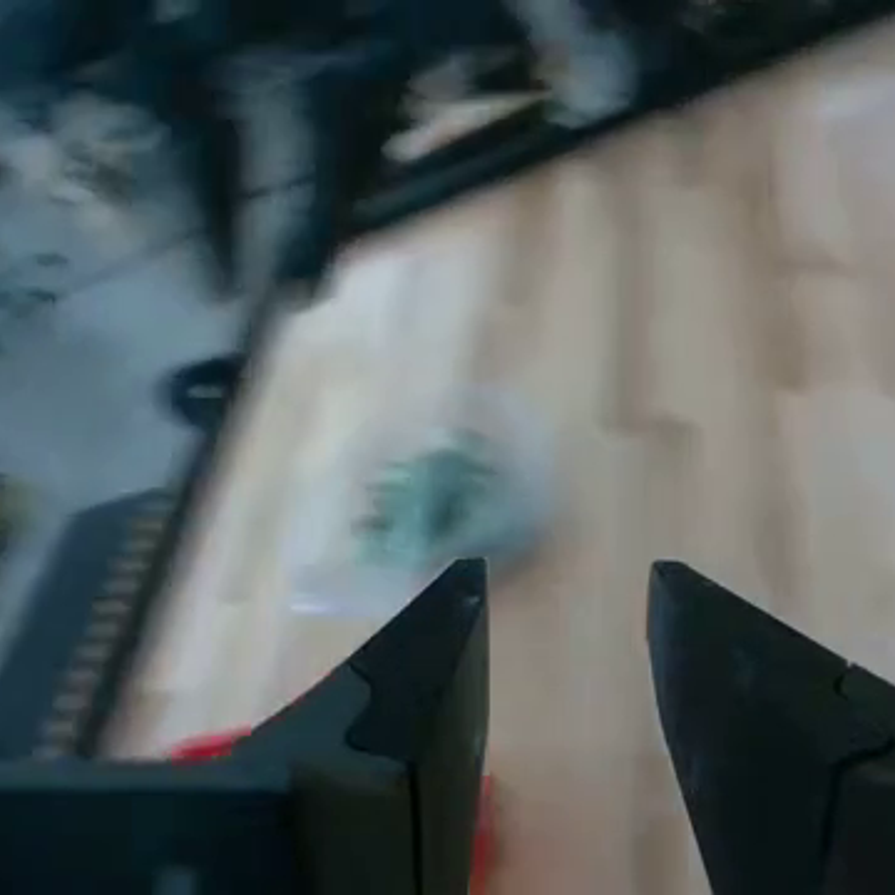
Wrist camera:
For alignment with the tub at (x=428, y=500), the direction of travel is left.
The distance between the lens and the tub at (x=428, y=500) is sixteen inches.
